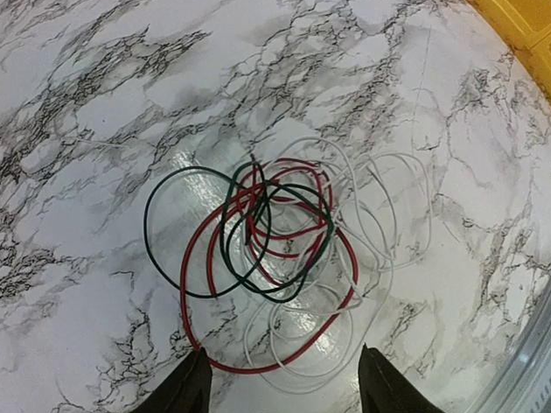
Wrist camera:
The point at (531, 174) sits 23.4 cm from the camera.
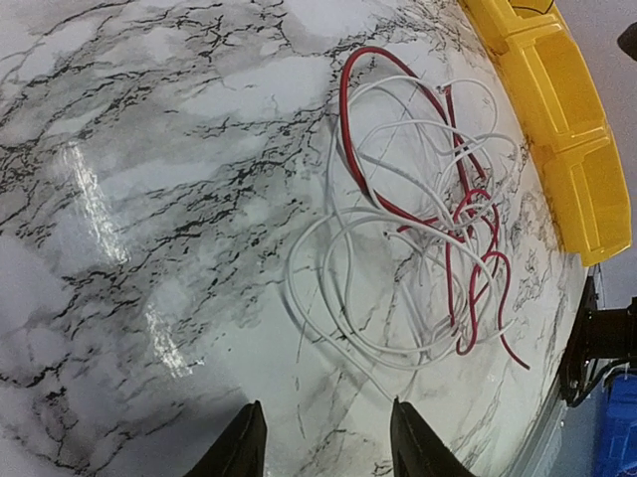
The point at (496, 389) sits 18.7 cm from the camera.
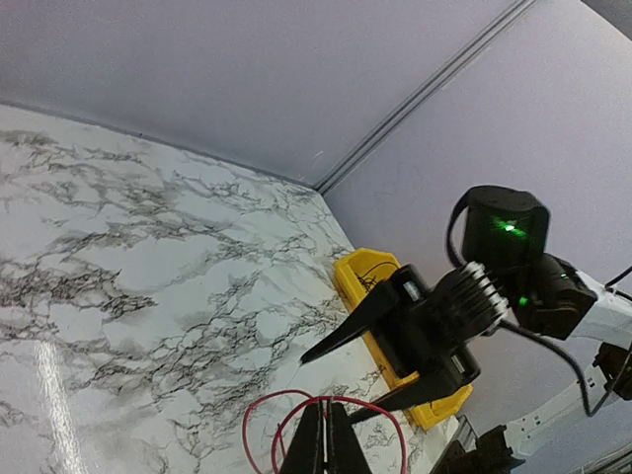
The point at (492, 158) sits 70.6 cm from the camera.
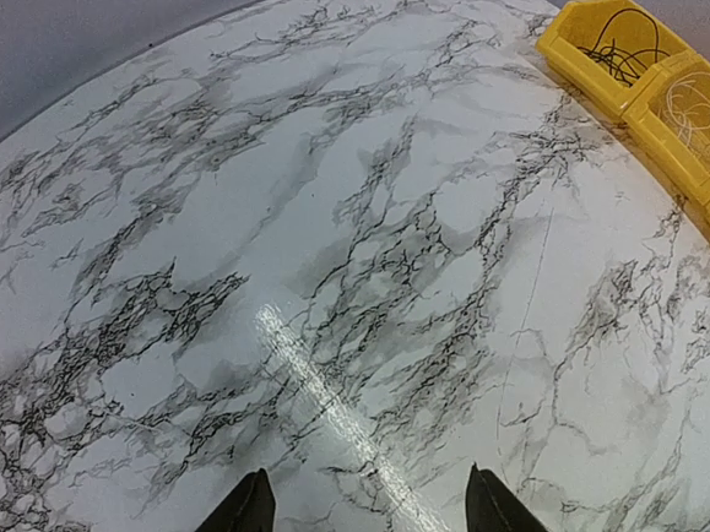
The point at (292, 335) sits 25.7 cm from the camera.
